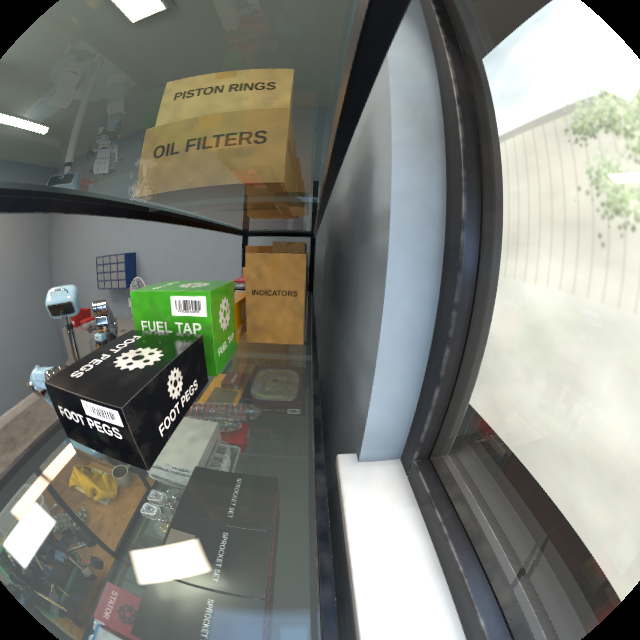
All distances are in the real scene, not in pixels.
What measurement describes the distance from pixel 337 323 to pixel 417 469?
59.4 cm

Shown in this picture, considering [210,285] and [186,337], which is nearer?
[186,337]

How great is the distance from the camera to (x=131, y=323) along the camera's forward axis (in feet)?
5.60

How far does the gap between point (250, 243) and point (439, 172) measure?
1658 mm

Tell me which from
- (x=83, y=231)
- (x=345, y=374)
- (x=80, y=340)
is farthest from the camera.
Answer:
(x=83, y=231)

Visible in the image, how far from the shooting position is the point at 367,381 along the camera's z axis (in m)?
0.41

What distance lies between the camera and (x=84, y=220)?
156.1cm

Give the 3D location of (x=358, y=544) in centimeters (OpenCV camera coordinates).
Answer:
(5.5, 32.3, 25.2)

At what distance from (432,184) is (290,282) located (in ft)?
1.23

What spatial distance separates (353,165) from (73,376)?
74.7 cm

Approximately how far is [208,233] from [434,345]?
6.084 feet

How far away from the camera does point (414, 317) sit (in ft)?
1.14

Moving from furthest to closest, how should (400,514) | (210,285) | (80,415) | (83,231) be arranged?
(83,231), (210,285), (400,514), (80,415)

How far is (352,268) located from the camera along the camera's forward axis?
1.975ft

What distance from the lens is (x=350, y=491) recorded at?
13.96 inches

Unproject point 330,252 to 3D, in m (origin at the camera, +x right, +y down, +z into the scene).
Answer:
(0.056, -0.359, 1.291)

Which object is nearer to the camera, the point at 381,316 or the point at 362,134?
the point at 381,316

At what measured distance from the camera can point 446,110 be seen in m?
0.24

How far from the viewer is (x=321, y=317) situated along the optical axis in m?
1.93

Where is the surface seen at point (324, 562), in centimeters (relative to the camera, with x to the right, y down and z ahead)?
(0.4, 19.7, 13.4)

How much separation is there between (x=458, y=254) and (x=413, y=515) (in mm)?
402

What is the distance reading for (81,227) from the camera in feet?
5.17
